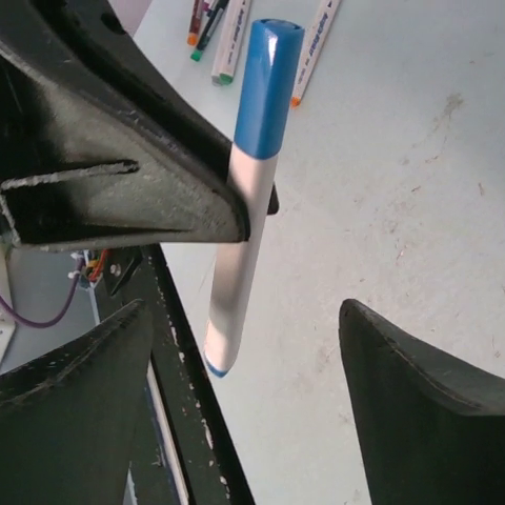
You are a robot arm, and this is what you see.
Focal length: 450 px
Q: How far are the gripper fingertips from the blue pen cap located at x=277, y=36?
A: Approx. 8.3 cm.
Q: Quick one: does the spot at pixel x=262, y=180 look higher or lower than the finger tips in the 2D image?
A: Higher.
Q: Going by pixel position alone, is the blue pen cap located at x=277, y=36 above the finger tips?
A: Yes.
